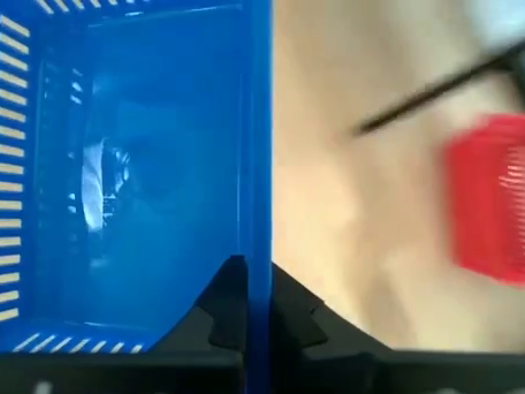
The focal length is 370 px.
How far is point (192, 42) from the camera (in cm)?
16.5
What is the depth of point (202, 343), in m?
0.057
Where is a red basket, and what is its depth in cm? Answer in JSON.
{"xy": [510, 161], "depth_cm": 39.3}
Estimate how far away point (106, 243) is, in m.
0.168
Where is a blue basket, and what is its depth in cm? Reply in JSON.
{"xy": [66, 149], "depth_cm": 17.6}
